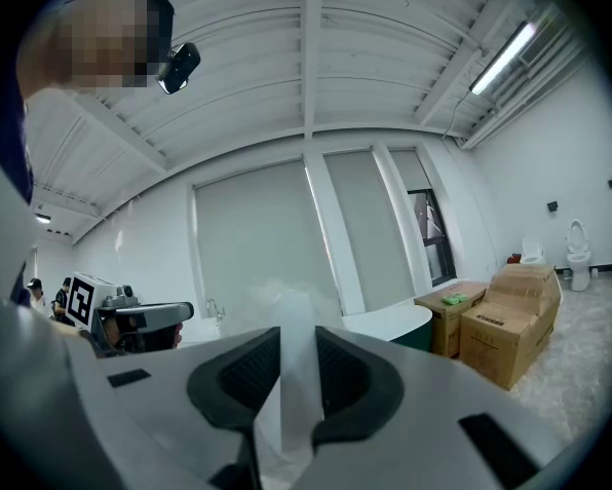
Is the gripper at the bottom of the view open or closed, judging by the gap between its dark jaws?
The gripper is open, with a gap between its jaws.
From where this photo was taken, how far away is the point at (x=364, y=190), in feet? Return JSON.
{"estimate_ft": 6.1}
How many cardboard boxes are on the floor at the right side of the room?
There are two cardboard boxes.
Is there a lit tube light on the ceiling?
Yes, a lit tube light is on the ceiling at the upper right.
